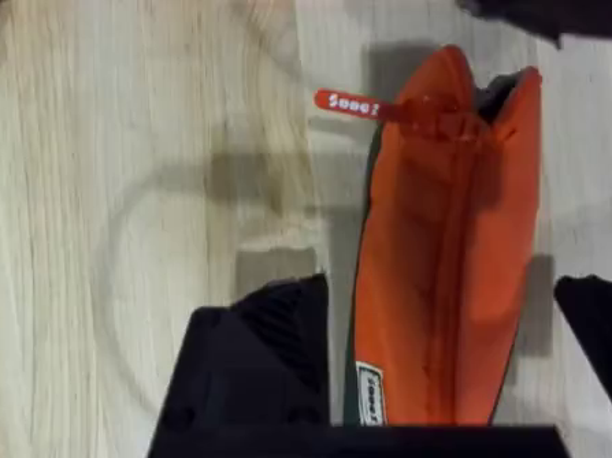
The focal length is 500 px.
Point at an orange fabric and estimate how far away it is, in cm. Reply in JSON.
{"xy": [445, 253], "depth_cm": 20.2}
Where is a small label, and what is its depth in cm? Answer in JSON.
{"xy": [371, 401], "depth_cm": 22.6}
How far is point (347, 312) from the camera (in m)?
0.293
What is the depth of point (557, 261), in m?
0.290
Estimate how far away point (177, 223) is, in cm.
29.5
